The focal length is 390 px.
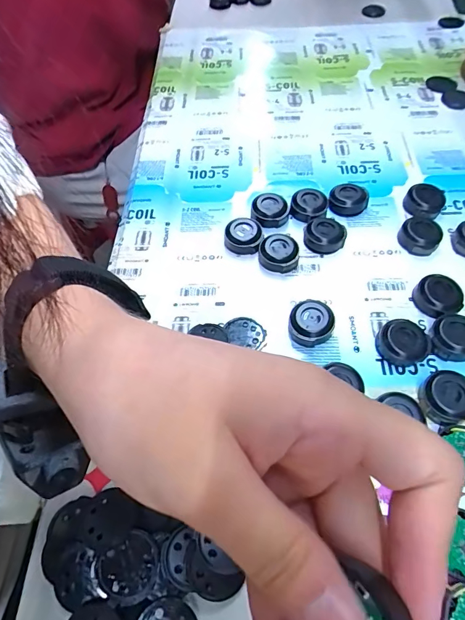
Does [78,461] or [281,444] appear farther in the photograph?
[78,461]

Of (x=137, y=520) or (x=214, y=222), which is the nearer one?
(x=137, y=520)

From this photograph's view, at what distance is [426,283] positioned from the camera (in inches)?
10.74

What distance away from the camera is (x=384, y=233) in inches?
12.29

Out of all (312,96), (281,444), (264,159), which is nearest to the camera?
(281,444)

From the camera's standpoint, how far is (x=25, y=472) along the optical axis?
0.155 metres

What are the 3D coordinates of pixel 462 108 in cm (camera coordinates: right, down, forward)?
(23.4, -20.5, 40.2)

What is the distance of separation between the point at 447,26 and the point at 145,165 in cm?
43.4

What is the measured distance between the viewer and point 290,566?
89mm

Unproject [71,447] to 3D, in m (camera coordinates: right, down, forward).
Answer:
(-0.068, 0.058, 0.166)

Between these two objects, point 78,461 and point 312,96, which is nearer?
point 78,461

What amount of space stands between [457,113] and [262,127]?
7.75 inches

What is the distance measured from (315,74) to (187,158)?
0.201 m

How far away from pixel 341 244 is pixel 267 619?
0.248 metres

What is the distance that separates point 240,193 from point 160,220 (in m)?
0.074

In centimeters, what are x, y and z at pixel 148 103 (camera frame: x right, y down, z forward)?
(-9.2, -22.8, 43.4)

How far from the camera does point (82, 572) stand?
192mm

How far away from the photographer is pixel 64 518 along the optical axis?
20.8cm

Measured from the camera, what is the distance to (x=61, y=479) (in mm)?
169

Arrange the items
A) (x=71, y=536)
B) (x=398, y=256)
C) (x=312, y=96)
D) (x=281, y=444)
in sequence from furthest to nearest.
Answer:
1. (x=312, y=96)
2. (x=398, y=256)
3. (x=71, y=536)
4. (x=281, y=444)

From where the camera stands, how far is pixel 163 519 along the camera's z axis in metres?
0.203

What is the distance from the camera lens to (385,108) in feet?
1.337

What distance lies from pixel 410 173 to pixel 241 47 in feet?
0.931
